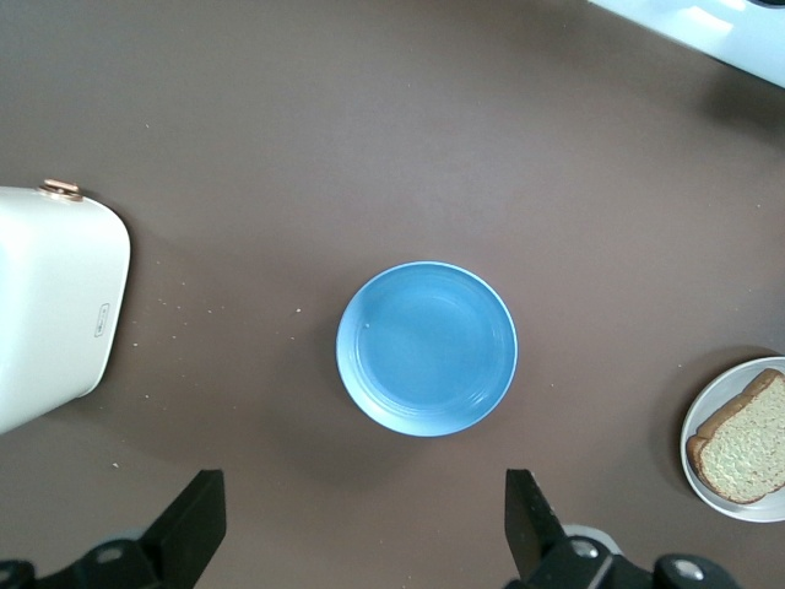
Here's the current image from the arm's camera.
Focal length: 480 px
[request] Which horizontal direction in the frame leads the blue plate near (x=426, y=349) to the white toaster?
A: right
B: left
[reply] B
[request] The white toaster won't move. To reach it, does the blue plate near (x=426, y=349) go up or down in the image?
A: down
B: up
[reply] B
